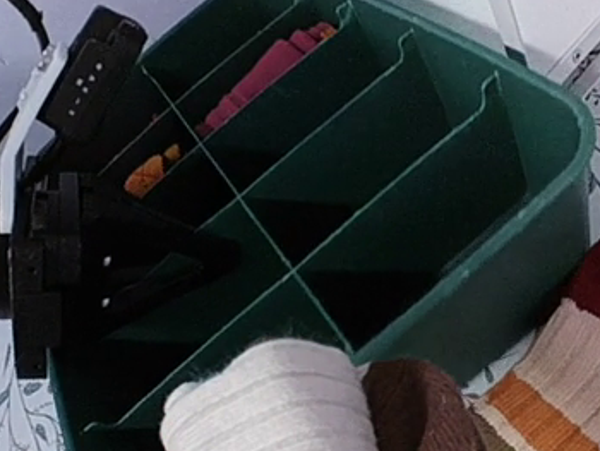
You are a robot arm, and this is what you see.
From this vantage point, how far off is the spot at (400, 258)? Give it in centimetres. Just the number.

25.2

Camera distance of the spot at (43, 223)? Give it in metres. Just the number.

0.218

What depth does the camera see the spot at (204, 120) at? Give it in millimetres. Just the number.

366

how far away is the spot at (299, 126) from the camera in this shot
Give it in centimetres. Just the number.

32.9

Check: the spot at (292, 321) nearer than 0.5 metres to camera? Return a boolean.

true

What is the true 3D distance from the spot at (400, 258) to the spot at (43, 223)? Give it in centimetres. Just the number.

15.0

